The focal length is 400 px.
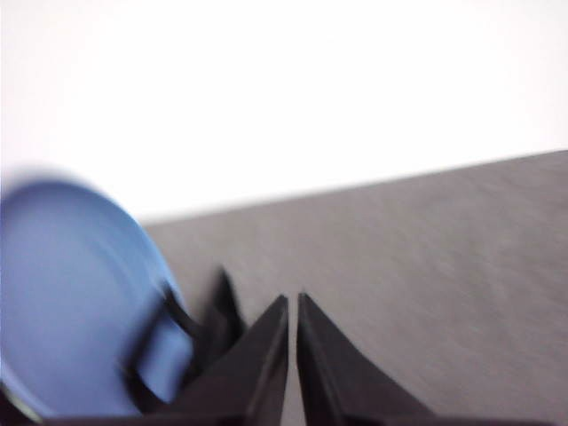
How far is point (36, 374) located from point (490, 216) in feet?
1.689

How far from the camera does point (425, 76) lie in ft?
2.198

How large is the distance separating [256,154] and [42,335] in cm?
50.4

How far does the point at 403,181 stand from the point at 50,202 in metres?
0.567

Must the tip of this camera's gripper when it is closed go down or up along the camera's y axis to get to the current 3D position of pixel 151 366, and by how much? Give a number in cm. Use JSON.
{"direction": "down", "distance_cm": 8.9}

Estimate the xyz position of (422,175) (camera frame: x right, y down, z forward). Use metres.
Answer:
(0.238, -0.067, 0.730)

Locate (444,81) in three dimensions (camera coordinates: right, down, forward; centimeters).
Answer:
(25.5, -21.8, 67.1)

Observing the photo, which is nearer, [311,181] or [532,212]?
[532,212]

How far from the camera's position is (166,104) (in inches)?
27.83

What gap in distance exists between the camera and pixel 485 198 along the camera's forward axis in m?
0.584

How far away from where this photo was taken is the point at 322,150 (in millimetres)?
723

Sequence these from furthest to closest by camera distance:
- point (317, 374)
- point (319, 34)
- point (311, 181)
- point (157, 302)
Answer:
point (311, 181) → point (319, 34) → point (157, 302) → point (317, 374)

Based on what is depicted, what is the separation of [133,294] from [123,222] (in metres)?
0.068

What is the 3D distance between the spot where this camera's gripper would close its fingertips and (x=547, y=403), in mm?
240

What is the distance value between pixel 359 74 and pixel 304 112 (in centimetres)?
11.1

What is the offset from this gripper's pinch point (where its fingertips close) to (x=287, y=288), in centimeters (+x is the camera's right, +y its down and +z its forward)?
(-0.5, 5.9, 33.6)

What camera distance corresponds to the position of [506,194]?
584 mm

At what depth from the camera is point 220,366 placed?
0.081 meters

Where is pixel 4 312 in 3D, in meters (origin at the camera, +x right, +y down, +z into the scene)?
(-0.191, 0.067, 0.267)

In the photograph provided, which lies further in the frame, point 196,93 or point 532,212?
point 196,93

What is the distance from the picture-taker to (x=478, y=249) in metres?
0.458

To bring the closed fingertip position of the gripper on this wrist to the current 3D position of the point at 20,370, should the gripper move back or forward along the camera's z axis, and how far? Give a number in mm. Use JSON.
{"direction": "forward", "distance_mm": 131}

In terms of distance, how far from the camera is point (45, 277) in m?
0.304

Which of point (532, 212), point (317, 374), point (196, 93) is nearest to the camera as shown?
point (317, 374)

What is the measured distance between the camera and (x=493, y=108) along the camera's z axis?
0.681 meters

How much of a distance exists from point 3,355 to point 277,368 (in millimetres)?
245

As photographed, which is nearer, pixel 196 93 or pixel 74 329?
pixel 74 329
